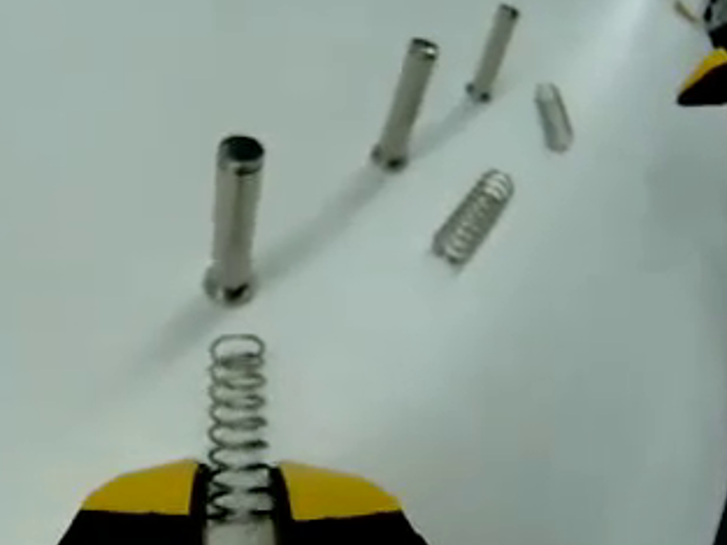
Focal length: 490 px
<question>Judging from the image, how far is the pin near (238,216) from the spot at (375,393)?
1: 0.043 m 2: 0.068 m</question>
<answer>2</answer>
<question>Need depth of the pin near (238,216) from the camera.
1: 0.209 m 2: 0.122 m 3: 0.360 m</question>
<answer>2</answer>
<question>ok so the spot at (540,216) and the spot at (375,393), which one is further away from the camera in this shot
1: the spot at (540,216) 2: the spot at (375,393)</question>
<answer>1</answer>
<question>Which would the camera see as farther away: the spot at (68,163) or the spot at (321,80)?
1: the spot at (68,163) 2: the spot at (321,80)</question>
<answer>2</answer>
